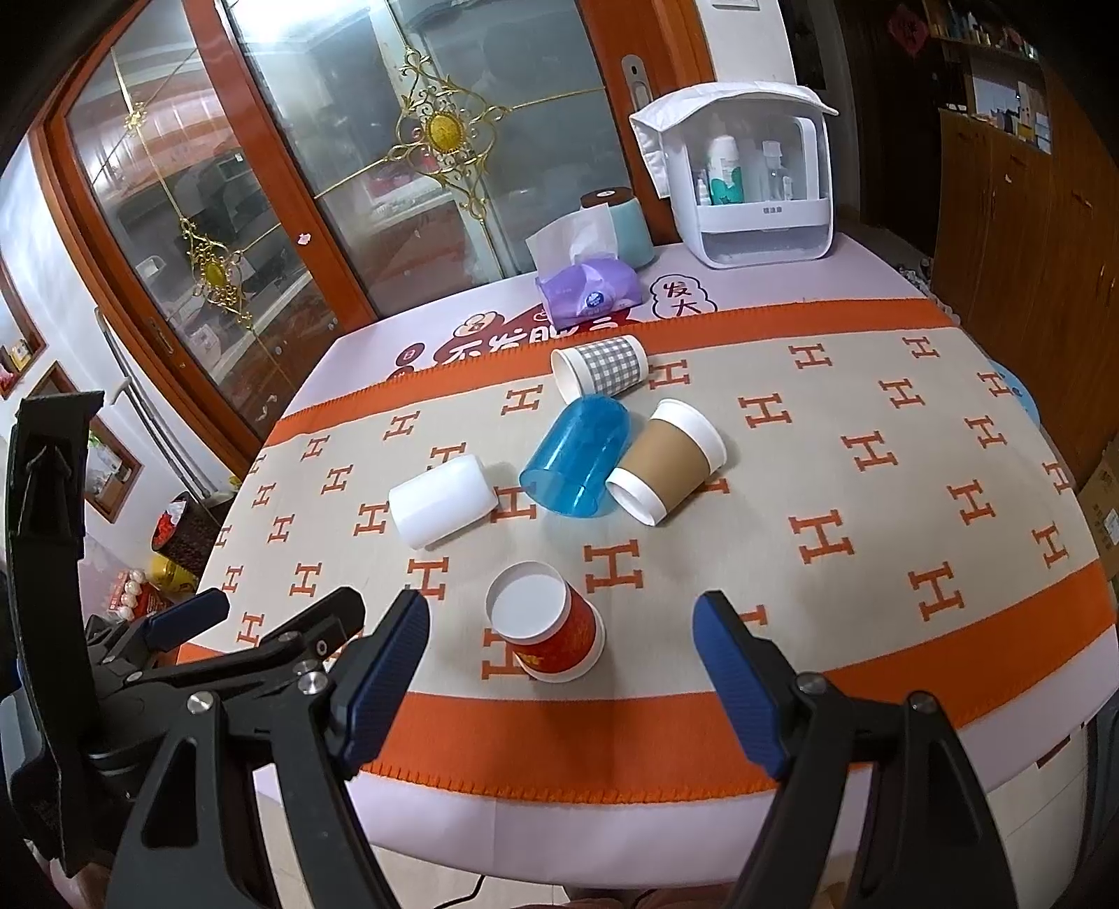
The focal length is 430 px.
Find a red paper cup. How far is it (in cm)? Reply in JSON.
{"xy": [553, 633], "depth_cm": 24.5}
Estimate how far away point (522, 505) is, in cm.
40.4
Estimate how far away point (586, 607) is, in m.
0.286
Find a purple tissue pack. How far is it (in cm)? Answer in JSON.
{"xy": [592, 289], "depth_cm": 55.0}
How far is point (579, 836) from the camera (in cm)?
21.2
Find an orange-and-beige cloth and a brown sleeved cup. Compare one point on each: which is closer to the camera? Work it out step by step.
Orange-and-beige cloth: pixel (892, 522), depth: about 27.9 cm
Brown sleeved cup: pixel (678, 449), depth: about 31.9 cm
Comparison: 27.9 < 31.9
Closer: orange-and-beige cloth
